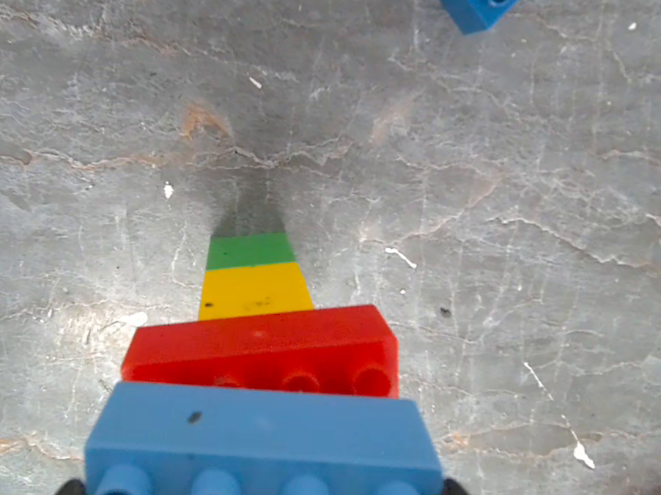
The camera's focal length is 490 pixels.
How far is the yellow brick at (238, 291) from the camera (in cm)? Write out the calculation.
True size ~ 3.3 cm
Endpoints: (202, 295), (306, 285)
Size in the image = sqrt((306 - 202)**2 + (295 - 285)**2) = 104 px
Depth = focal length * true size / size in the image = 490 * 3.3 / 104 = 15.5 cm
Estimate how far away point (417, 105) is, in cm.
19.6
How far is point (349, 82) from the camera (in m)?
0.19
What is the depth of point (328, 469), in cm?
8.4
